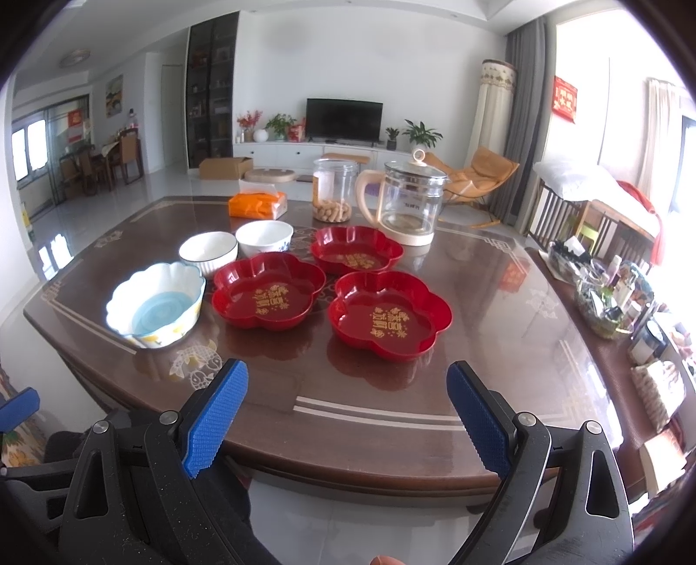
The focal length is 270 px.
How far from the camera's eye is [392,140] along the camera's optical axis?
267.9 cm

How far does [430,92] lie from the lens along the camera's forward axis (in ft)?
7.507

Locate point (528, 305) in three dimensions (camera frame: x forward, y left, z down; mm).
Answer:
(475, -394, 38)

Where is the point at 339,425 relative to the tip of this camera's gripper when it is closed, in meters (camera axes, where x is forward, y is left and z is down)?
(0.142, 0.007, 0.117)

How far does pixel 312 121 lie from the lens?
105.71 inches

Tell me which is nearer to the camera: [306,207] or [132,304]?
[132,304]

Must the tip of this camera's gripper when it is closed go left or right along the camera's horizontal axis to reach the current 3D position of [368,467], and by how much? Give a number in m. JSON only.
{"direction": "right", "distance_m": 0.024}

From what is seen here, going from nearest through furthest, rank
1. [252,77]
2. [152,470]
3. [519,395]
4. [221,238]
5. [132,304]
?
[152,470]
[519,395]
[132,304]
[221,238]
[252,77]

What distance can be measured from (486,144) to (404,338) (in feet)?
9.139

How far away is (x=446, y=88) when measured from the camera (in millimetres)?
2215

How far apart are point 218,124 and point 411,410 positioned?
12.277ft

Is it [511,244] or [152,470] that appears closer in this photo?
[152,470]

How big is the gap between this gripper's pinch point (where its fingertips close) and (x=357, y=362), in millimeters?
226

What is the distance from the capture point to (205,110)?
261.5 centimetres

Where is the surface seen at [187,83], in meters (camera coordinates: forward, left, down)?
(2.356, 2.124, -2.770)

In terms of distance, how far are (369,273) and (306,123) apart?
9.826ft

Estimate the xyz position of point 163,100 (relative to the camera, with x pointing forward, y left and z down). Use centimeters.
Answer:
(294.2, 309.6, -321.4)

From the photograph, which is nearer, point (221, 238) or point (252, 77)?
point (221, 238)

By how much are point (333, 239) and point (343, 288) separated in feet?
0.603

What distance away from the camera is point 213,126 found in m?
2.751

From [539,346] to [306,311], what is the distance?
1.339 ft

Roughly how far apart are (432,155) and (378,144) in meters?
0.856

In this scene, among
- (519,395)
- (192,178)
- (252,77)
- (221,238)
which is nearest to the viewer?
(519,395)

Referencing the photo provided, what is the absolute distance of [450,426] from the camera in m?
0.273

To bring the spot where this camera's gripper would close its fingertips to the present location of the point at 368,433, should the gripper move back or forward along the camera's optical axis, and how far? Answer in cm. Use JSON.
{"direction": "forward", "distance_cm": 13.5}

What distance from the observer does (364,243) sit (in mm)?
582

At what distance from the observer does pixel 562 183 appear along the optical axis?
1229 mm
